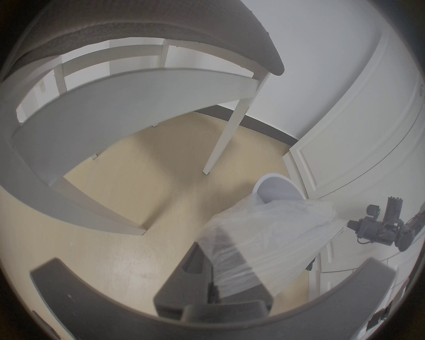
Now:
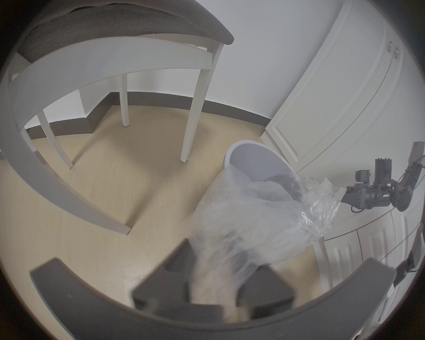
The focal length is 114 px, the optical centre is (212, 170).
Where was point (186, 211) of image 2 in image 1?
[200, 223]
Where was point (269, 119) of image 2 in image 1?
[295, 140]
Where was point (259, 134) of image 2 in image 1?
[283, 153]
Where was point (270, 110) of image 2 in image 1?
[297, 131]
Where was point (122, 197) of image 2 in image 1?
[142, 198]
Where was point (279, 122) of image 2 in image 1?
[303, 147]
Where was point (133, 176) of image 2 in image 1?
[156, 180]
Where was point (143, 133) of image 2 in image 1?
[170, 137]
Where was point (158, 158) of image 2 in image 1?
[182, 165]
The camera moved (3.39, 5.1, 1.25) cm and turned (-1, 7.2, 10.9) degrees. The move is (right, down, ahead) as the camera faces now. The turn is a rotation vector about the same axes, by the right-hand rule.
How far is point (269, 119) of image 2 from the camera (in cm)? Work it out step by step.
Same point in image 1: (295, 140)
Lens distortion: too large to triangulate
Depth by eye ≈ 96.2 cm
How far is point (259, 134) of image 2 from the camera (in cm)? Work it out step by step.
Same point in image 1: (283, 153)
Lens distortion: too large to triangulate
Depth by eye ≈ 88.2 cm
